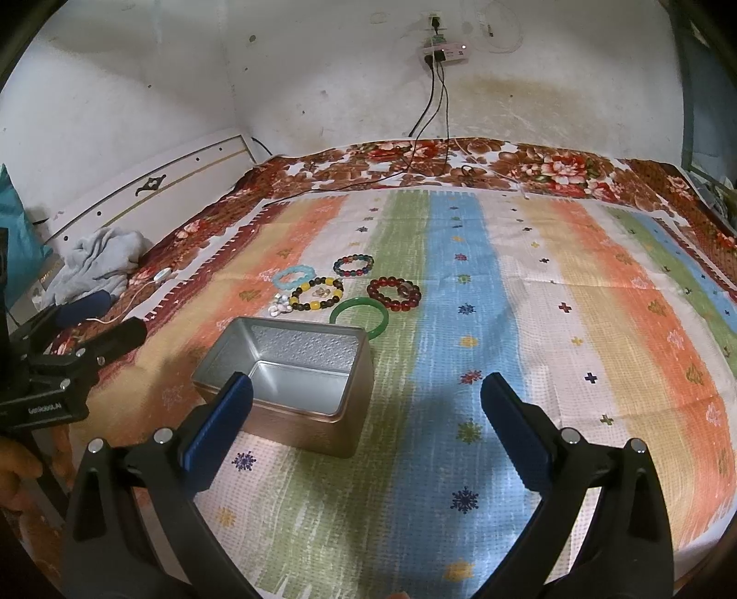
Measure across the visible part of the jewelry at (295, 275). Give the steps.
Real size ≈ 7.3 cm
Edge pixels: (272, 282), (314, 270)
Size in the image = √((314 − 272)² + (282 − 270)²) = 44 px
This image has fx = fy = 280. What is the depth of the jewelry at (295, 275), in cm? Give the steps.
Distance = focal length × real size ÷ size in the image = 280 × 7.3 ÷ 44 = 46.5 cm
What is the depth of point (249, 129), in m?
1.156
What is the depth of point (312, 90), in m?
0.980
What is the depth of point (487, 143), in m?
0.867
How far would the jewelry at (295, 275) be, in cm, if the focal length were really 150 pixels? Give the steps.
Distance = focal length × real size ÷ size in the image = 150 × 7.3 ÷ 44 = 24.9 cm
